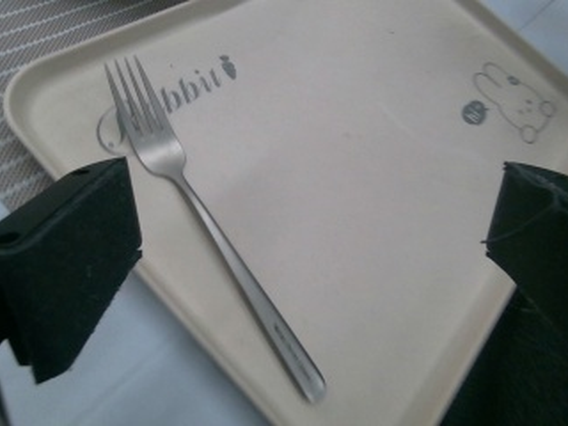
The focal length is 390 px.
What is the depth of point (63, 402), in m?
0.15
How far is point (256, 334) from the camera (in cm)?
18.1
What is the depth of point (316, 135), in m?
0.24
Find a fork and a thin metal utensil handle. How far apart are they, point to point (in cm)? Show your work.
Fork: at (144, 121), depth ≈ 21.4 cm
Thin metal utensil handle: at (307, 377), depth ≈ 17.9 cm
Difference in the image plane ≈ 15.5 cm
Depth difference = 21.4 - 17.9 = 3.5 cm
Straight-line distance = sqrt(difference in the image plane^2 + depth difference^2) = sqrt(15.5^2 + 3.5^2) = 15.9 cm
